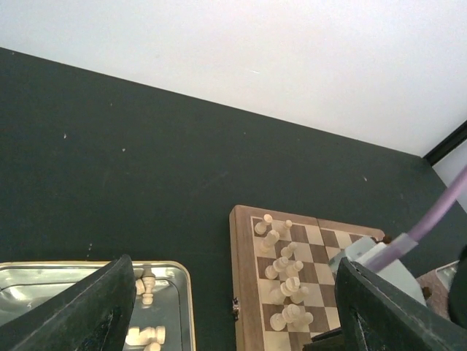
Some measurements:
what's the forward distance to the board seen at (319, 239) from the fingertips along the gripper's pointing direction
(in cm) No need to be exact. Approx. 29 cm.
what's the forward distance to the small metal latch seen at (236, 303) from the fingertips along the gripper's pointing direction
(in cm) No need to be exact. Approx. 17 cm.
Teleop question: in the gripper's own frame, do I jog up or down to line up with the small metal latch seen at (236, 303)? Down.
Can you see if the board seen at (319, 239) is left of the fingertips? No.
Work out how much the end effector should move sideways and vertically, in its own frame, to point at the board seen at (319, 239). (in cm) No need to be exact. Right by 13 cm, then down by 21 cm.
